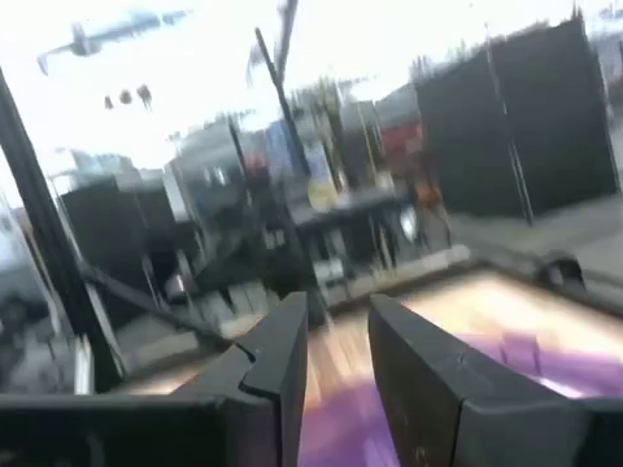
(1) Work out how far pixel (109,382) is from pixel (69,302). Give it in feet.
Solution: 0.5 feet
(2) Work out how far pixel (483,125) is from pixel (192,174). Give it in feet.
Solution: 8.7 feet
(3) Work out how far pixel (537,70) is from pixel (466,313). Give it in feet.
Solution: 12.2 feet
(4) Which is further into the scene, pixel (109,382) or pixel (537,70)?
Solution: Pixel (537,70)
